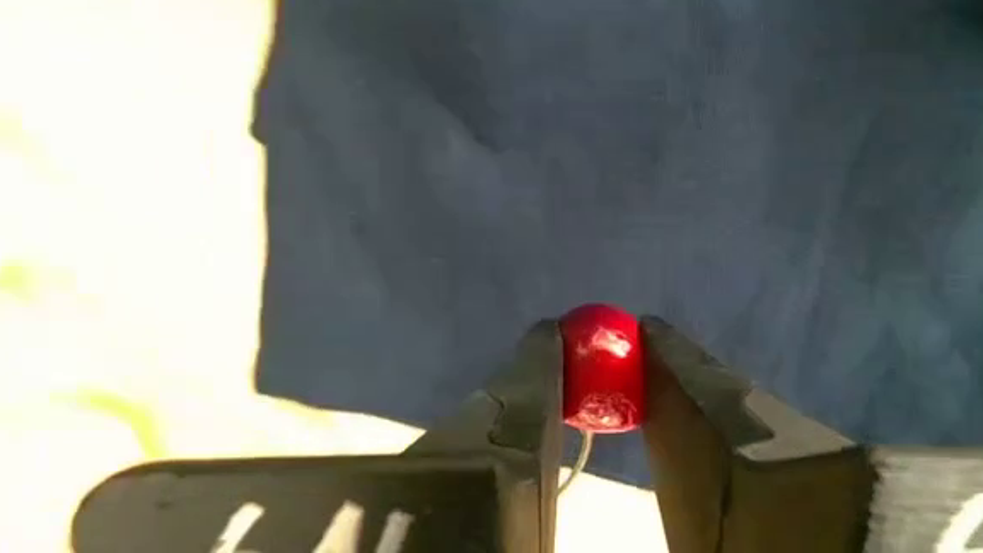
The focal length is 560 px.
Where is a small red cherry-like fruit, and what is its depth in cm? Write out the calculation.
Position in the image: (599, 328)
Edges: (600, 304), (605, 432)
Apparent size = sqrt((605 - 600)^2 + (432 - 304)^2) = 128 px
True size: about 2.2 cm
Depth = focal length * true size / apparent size = 560 * 2.2 / 128 = 9.6 cm
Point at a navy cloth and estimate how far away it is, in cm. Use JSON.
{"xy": [736, 135], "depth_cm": 11.8}
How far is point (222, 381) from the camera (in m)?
0.160
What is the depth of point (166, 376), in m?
0.163
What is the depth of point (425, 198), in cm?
13.2
